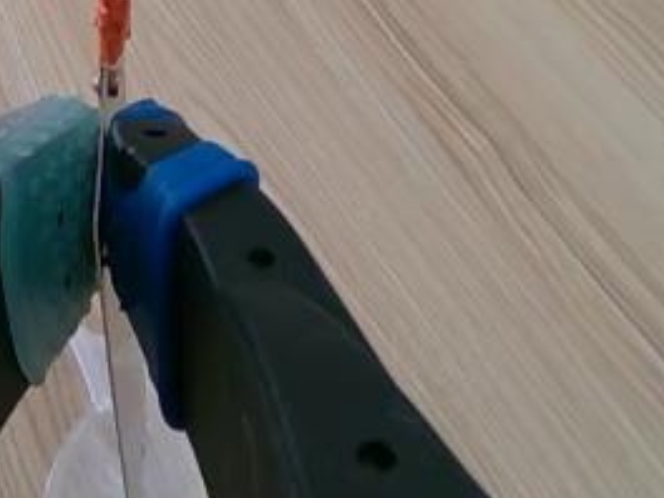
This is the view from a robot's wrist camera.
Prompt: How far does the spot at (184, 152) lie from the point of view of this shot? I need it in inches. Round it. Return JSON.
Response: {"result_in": 4}

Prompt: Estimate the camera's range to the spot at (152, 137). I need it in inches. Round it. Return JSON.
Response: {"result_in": 4}

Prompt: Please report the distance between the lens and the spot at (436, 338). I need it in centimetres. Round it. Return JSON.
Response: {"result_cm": 39}

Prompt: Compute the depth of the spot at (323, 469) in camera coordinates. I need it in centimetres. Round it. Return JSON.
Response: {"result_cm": 7}

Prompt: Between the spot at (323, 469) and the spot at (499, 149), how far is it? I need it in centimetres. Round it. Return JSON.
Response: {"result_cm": 37}

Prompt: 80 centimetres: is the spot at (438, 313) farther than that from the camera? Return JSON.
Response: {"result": false}

